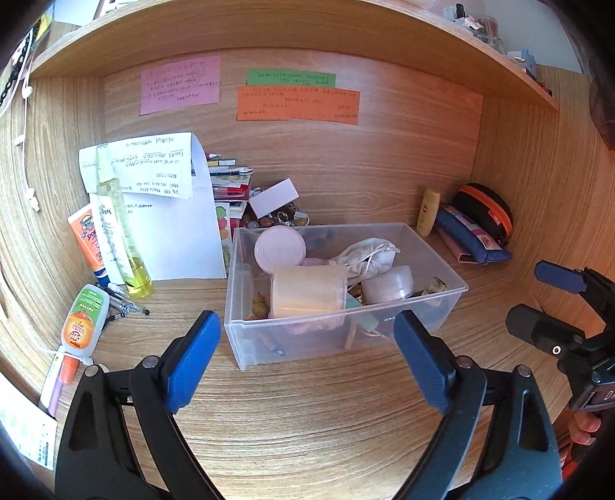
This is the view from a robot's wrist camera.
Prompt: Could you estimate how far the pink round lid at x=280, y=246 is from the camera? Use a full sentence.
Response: Relative to the camera, the pink round lid at x=280, y=246 sits at a depth of 27.7 cm.

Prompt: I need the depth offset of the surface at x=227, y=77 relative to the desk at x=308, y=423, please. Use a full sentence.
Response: The surface at x=227, y=77 is more remote from the camera than the desk at x=308, y=423 by 12.1 cm.

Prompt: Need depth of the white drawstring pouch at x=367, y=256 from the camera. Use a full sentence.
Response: In camera coordinates, the white drawstring pouch at x=367, y=256 has a depth of 28.3 cm.

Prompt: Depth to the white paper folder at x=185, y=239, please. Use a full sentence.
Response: The distance from the camera to the white paper folder at x=185, y=239 is 29.3 cm.

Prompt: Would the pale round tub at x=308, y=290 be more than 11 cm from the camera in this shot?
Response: Yes.

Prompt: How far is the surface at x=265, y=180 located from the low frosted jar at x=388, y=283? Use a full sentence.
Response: Measured point to point, the surface at x=265, y=180 and the low frosted jar at x=388, y=283 are 27.2 cm apart.

